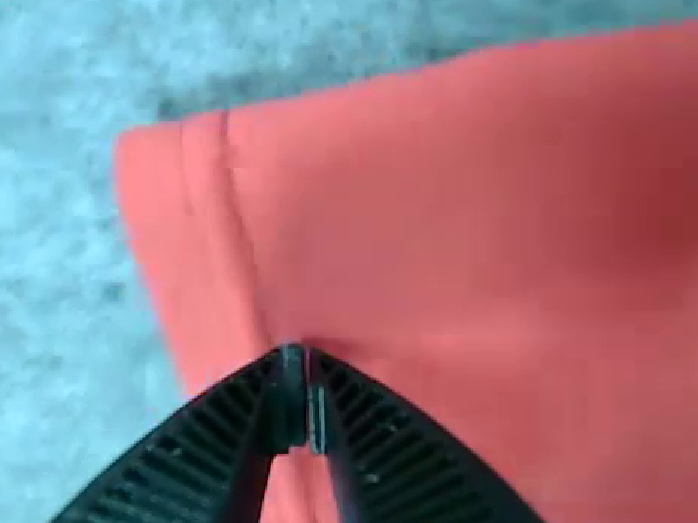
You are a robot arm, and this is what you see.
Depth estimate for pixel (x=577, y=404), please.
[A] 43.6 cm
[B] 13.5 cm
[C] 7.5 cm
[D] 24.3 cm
B
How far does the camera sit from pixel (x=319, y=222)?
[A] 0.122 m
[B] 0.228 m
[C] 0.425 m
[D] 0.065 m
A
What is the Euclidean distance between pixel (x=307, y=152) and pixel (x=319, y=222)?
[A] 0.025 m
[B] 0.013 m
B
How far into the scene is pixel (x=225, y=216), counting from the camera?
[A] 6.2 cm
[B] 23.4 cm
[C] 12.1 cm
C
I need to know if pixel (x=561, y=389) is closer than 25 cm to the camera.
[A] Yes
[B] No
A
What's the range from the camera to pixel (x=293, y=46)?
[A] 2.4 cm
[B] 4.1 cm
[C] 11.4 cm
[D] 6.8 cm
C
